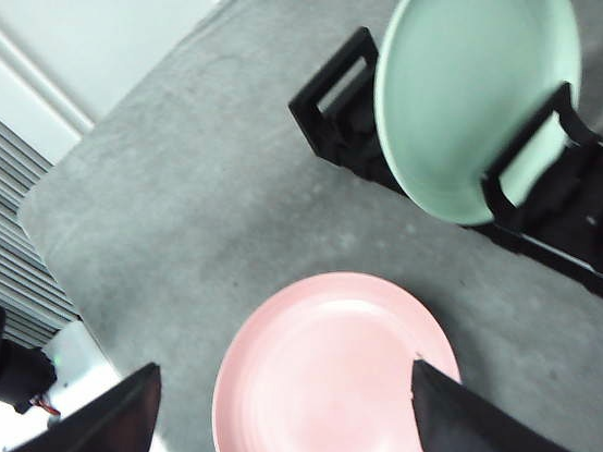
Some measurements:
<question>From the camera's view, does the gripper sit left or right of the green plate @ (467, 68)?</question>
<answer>left</answer>
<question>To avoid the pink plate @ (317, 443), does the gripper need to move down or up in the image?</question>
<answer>up</answer>
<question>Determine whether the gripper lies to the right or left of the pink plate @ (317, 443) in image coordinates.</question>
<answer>left</answer>
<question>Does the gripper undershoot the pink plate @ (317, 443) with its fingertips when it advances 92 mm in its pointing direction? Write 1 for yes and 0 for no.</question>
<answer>1</answer>
